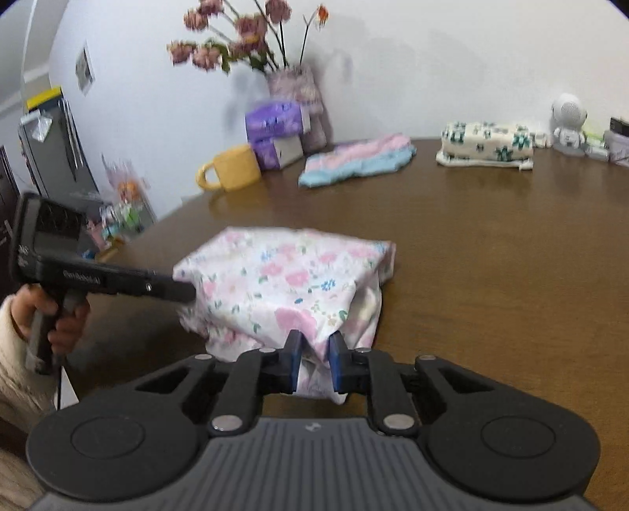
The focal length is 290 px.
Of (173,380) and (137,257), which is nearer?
(173,380)

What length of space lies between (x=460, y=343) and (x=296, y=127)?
57.7 centimetres

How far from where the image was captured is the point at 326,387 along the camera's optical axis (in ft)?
0.477

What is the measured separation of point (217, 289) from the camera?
193 mm

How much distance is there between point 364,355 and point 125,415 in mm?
79

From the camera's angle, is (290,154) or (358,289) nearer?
(358,289)

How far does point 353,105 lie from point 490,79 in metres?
0.374

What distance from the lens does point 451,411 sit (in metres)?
0.058

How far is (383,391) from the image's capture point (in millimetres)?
71

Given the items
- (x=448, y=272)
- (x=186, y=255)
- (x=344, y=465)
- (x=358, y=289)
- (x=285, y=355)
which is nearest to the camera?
(x=344, y=465)

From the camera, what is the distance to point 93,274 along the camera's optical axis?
0.175m

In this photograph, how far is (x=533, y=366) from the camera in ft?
0.453

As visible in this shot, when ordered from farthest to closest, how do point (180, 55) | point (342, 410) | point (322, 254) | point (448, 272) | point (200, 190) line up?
point (200, 190), point (180, 55), point (448, 272), point (322, 254), point (342, 410)

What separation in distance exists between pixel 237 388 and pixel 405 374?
5.1 cm

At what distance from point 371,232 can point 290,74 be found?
0.548m

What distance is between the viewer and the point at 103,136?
1.567 metres

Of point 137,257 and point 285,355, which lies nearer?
point 285,355

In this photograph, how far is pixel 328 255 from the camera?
7.56 inches

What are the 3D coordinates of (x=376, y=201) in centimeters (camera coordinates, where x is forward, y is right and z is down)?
(38.3, 8.4, -8.7)

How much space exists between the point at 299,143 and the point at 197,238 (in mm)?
389

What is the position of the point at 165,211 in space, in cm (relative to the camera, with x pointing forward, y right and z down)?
(161.0, -90.6, -33.5)

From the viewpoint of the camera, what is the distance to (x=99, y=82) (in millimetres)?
1248

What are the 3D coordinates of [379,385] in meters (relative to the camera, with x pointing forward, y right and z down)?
(0.075, 0.018, 0.033)
